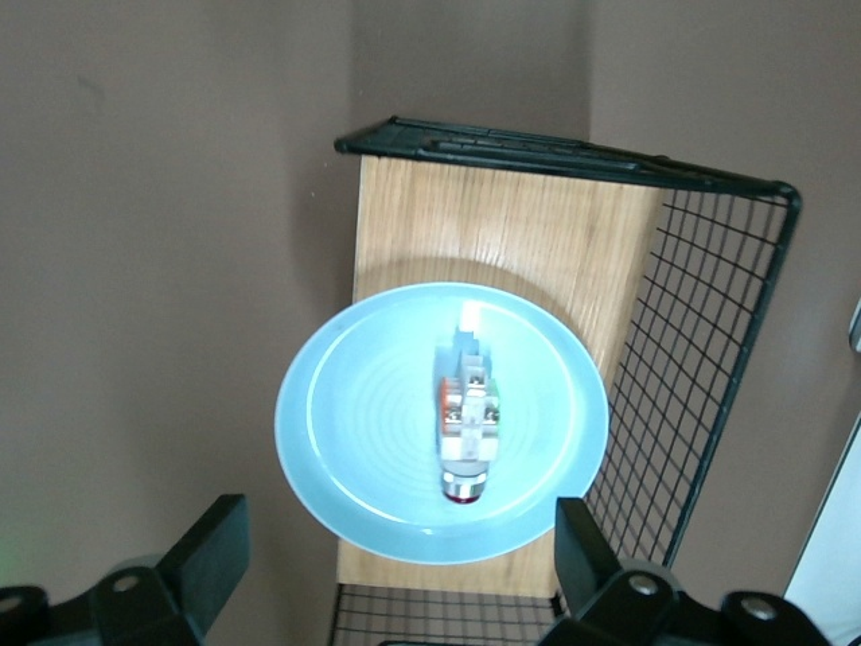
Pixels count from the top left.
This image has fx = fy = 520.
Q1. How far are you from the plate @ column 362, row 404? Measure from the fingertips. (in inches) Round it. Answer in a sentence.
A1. Measured from the fingertips, the plate @ column 362, row 404 is 6 in away.

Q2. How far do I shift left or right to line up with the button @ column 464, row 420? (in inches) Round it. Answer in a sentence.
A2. The off-center distance of the button @ column 464, row 420 from the gripper centerline is 1 in to the right.

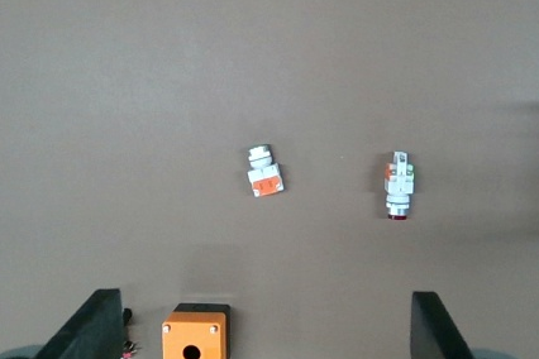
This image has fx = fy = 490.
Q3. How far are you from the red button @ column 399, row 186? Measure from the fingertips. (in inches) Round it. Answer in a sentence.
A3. Measured from the fingertips, the red button @ column 399, row 186 is 18 in away.

